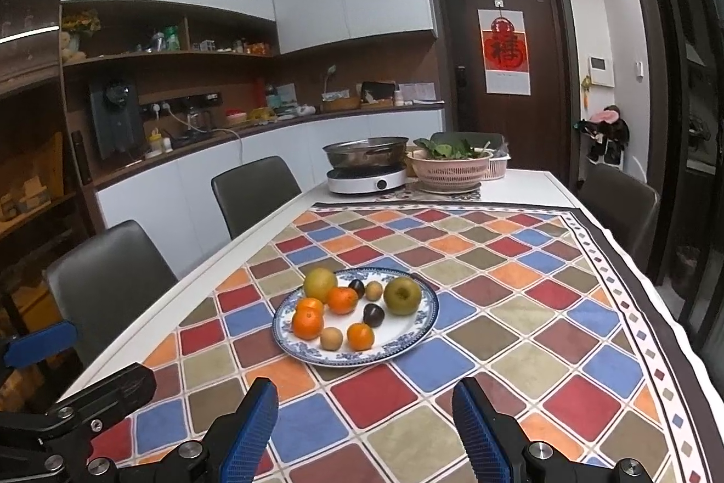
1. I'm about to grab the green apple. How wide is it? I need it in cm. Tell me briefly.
The true width of the green apple is 4.7 cm.
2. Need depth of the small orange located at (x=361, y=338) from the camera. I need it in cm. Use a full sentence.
The z-distance from the camera to the small orange located at (x=361, y=338) is 37.4 cm.
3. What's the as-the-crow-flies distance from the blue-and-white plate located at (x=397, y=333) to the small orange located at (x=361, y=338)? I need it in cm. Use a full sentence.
The direct distance between the blue-and-white plate located at (x=397, y=333) and the small orange located at (x=361, y=338) works out to 5.0 cm.
